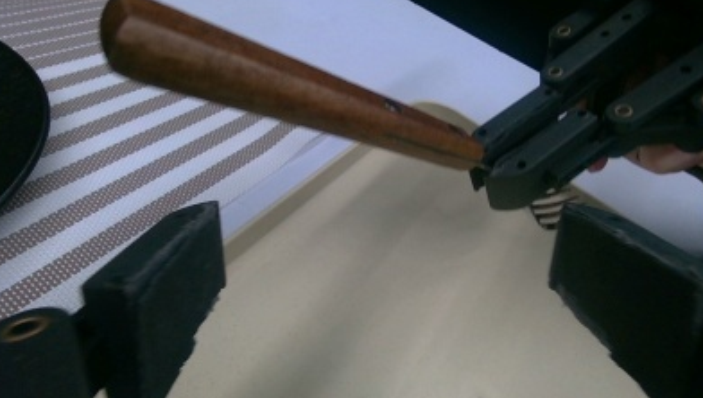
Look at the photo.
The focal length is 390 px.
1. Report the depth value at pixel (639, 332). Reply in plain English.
It's about 6.9 cm away.
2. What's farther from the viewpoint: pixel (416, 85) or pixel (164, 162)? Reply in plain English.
Pixel (416, 85) is more distant.
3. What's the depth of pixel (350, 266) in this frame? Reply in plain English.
That's 20.4 cm.
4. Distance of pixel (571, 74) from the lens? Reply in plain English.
Looks like 13.9 cm.
